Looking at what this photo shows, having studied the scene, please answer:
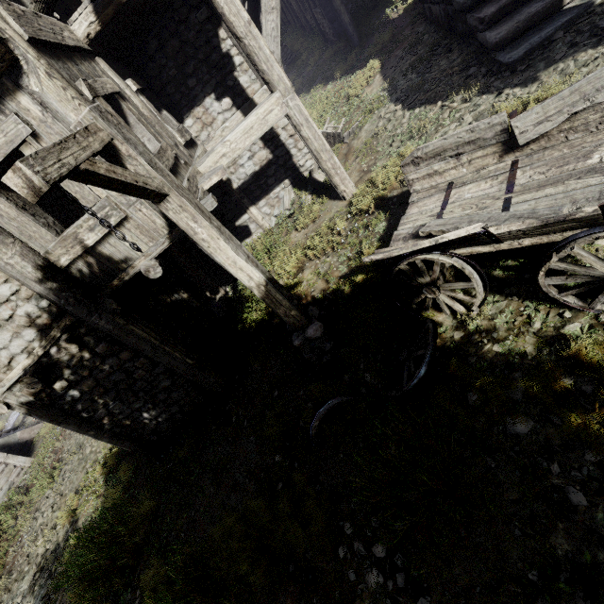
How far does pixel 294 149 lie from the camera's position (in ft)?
28.5

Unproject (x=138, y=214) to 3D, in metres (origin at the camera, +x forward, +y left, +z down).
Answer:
(4.50, 2.44, -1.30)

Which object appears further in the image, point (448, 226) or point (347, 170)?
point (347, 170)

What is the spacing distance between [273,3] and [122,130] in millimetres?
6627

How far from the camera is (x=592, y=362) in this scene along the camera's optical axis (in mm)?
2918

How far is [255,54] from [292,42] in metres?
17.9

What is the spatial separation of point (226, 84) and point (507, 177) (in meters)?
7.00

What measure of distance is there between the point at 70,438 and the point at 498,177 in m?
15.6

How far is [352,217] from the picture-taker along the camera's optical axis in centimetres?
698

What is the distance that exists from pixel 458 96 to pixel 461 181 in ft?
11.8

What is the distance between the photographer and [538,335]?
343cm

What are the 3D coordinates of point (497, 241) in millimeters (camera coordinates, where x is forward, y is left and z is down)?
(3334, -2162, -672)

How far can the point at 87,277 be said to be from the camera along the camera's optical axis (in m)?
4.86

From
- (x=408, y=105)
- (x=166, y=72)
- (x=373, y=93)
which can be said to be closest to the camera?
(x=166, y=72)

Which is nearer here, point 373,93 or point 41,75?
point 41,75

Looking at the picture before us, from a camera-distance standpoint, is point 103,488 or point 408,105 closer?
point 408,105

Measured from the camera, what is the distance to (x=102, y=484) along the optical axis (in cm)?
862

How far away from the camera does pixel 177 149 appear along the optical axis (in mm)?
6238

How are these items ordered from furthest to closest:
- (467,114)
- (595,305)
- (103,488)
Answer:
(103,488), (467,114), (595,305)

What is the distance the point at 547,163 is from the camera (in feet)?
11.7

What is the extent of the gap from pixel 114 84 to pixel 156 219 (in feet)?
8.49

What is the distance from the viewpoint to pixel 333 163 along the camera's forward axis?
273 inches

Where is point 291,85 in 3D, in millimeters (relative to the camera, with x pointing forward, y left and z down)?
(6059, 218, -4345)
